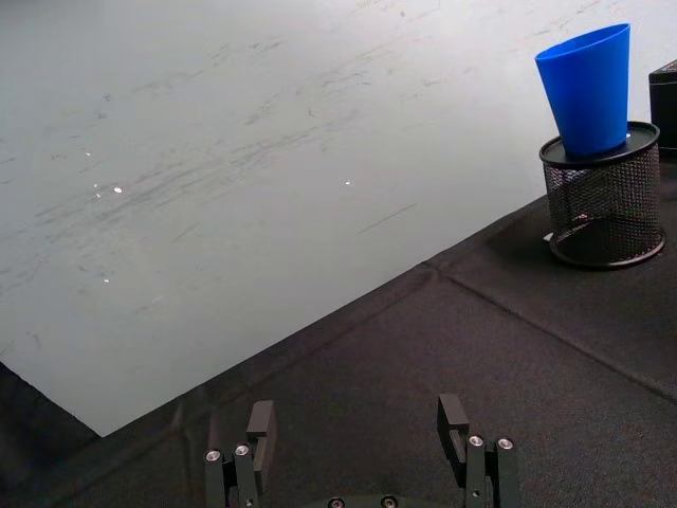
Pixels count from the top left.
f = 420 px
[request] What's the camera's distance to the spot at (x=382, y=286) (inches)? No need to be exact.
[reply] 18 inches
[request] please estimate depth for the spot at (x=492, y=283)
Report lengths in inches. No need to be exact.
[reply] 15 inches
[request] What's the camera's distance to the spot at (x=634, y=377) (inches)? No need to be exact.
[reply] 10 inches
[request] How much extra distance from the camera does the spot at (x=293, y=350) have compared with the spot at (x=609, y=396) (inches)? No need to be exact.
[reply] 6 inches
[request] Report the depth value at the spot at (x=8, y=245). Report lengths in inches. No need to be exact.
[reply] 23 inches
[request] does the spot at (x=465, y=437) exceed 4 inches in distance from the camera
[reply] Yep
